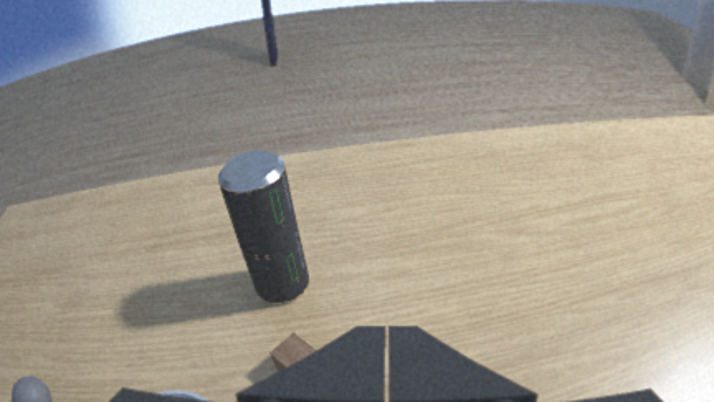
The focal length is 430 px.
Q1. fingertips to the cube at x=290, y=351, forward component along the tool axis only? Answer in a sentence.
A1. That'd be 7.4 inches.

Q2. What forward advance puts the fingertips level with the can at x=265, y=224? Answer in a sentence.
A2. The can at x=265, y=224 is 8.2 inches ahead.

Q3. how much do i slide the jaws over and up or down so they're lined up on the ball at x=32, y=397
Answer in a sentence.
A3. The move is 11.7 inches left and 5.7 inches down.

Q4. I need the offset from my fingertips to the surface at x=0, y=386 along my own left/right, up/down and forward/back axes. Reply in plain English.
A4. 15.3 inches left, 6.7 inches down and 5.9 inches forward in the gripper frame.

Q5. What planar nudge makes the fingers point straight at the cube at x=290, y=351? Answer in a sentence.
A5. The offset is 2.9 inches left and 4.2 inches down.

